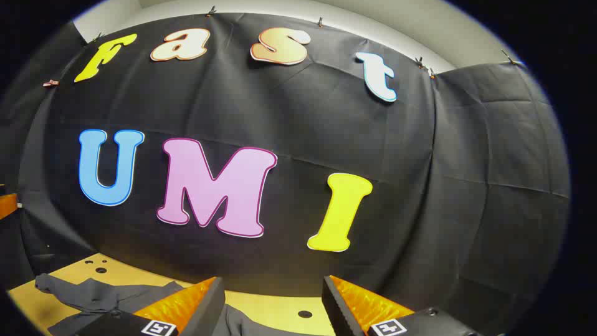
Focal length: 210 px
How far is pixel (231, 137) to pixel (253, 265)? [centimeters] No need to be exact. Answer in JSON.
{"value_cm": 49}
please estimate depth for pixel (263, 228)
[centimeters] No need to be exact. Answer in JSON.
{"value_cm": 59}
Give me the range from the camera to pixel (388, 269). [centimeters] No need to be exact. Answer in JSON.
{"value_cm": 67}
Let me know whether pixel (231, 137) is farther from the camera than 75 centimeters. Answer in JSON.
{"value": false}
